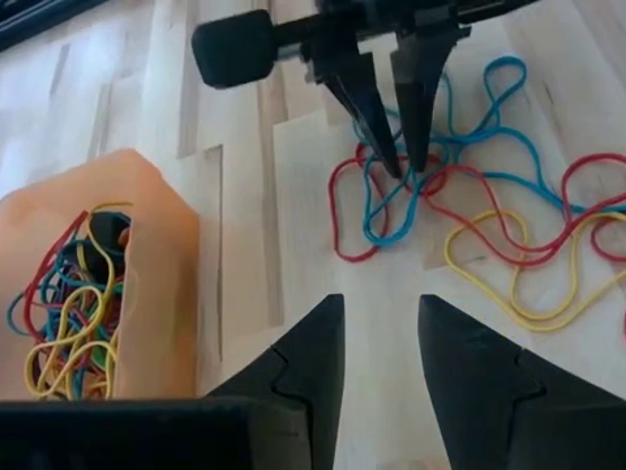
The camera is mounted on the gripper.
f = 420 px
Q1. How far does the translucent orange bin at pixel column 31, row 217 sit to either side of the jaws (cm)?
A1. Left 23.4 centimetres.

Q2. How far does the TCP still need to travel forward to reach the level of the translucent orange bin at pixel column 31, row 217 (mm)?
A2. 189 millimetres.

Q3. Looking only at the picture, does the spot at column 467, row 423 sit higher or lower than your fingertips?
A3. Lower.

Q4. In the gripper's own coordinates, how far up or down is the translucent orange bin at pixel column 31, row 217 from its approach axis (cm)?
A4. Down 3.2 centimetres.

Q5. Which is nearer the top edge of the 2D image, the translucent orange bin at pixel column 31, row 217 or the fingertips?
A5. The translucent orange bin at pixel column 31, row 217.

